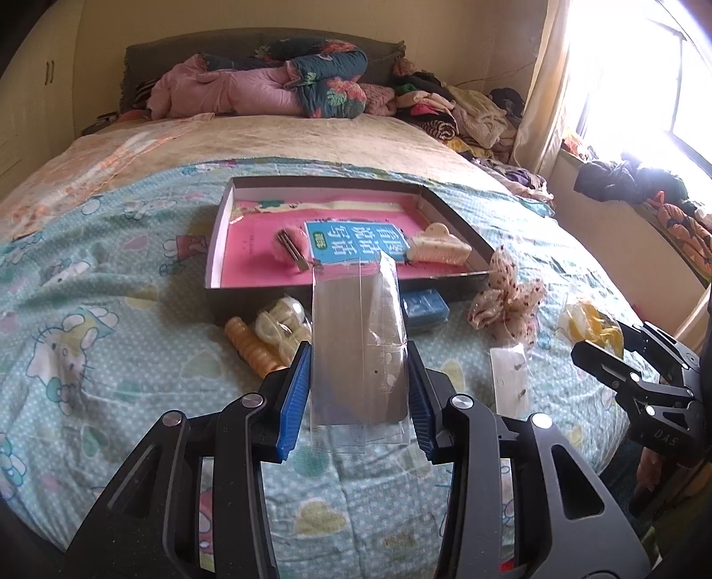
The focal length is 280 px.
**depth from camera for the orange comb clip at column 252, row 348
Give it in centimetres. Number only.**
17.6

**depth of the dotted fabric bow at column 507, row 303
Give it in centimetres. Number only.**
24.8

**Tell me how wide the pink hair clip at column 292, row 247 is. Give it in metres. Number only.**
0.036

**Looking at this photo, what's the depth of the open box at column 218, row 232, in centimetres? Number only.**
24.7

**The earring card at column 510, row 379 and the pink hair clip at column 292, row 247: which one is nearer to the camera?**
earring card

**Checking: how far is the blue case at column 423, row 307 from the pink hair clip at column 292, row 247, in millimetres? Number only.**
131

